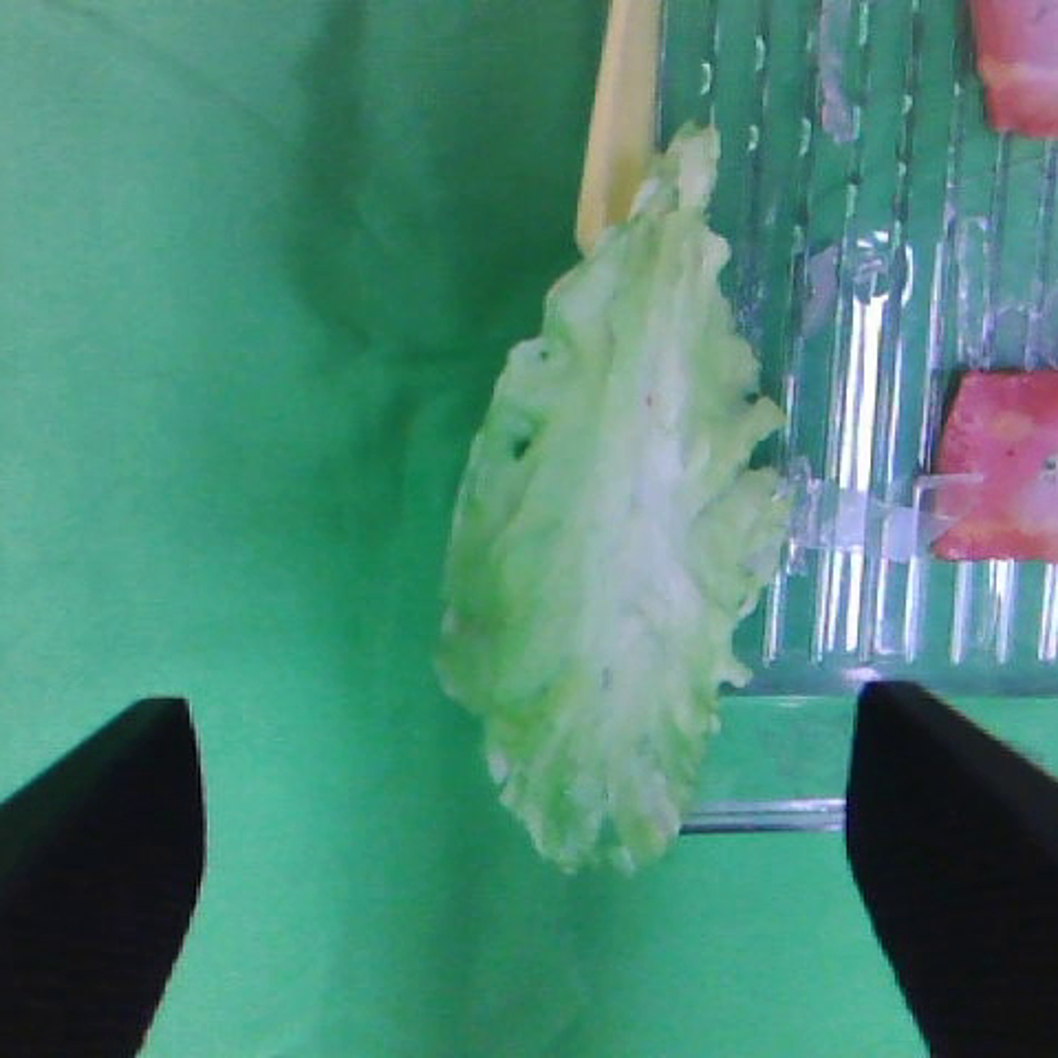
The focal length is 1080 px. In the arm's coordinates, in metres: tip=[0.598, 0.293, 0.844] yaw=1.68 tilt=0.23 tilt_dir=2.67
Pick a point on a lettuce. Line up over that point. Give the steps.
Lettuce: at (620, 530)
Going straight down, the gripper lands at: (491, 686)
Gap right in the image ≈ 0.024 m
Gap up in the image ≈ 0.015 m
Image right, in the arm's axes = (cos(yaw), sin(yaw)) = (cos(1.68), sin(1.68)) = (-0.109, 0.994)
Image up, in the arm's axes = (-sin(yaw), cos(yaw)) = (-0.994, -0.109)
Move = gap right * image right + gap up * image up = 0.024 * (-0.109, 0.994) + 0.015 * (-0.994, -0.109) = (-0.018, 0.022) m
Target = tip + move = (0.598, 0.293) + (-0.018, 0.022) = (0.580, 0.315) m
Length of the move = sqrt((-0.018)^2 + 0.022^2) = 0.028 m
Lined up already (within 0.02 m)? 0.028 >= 0.02, so no
